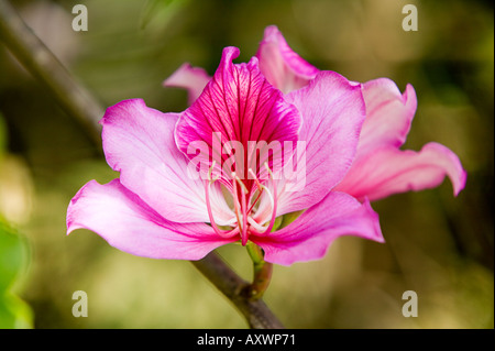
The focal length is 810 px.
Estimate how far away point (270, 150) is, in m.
0.24
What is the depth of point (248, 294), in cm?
25.7
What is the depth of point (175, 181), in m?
0.24
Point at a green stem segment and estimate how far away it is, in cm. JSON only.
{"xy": [259, 272], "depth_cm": 24.9}
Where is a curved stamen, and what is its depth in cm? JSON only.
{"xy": [211, 212], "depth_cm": 24.0}
